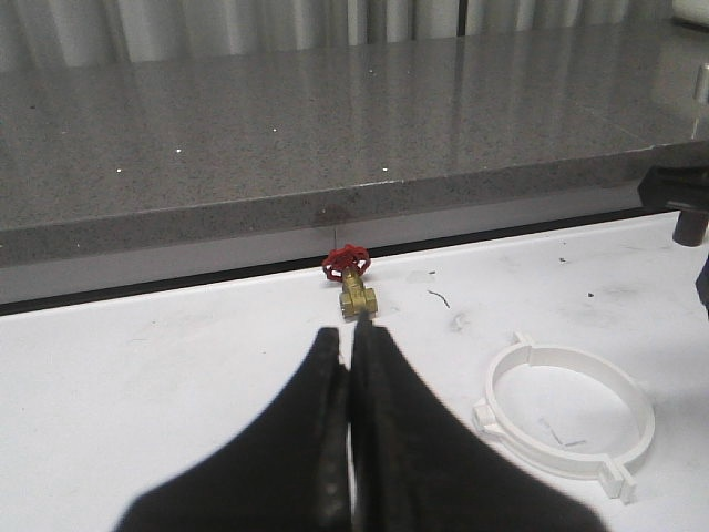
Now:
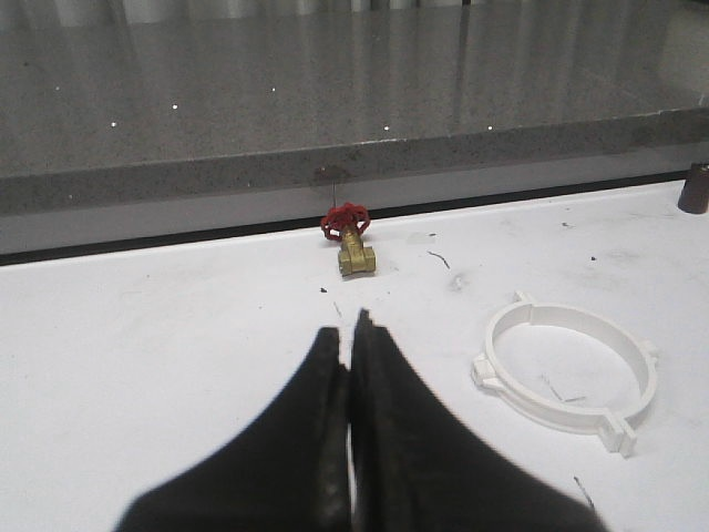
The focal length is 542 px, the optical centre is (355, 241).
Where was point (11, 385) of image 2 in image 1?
[22, 437]
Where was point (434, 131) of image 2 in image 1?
[431, 171]
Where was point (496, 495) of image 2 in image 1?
on the gripper
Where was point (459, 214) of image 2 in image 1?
[458, 250]
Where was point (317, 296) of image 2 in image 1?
hidden
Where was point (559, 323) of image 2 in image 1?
[558, 363]
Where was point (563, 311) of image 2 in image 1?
[561, 352]
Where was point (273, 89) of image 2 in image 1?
[273, 130]
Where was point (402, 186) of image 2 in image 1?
[401, 225]
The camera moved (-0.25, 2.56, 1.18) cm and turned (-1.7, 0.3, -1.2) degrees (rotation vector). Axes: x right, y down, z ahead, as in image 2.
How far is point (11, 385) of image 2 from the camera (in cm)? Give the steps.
In image 1: (22, 437)
Lens distortion: small
Corrected for the turn = (22, 437) rotated by (1.7, -0.3, 1.2) degrees = (18, 413)
Parallax in y = 413 − 385 = 28 px
Pixels from centre = 413 − 241 = 172 px
Depth = (focal length × move down − pixels from centre × move ahead) / parallax = (542 × 2.56 − 172 × 1.18) / 28 = (1387.52 − 202.96) / 28 = 1184.56 / 28 = 42.3 cm
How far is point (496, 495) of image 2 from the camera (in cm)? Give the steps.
In image 1: it moves with the camera, so can't triangulate
Depth by eye ≈ 6.1 cm
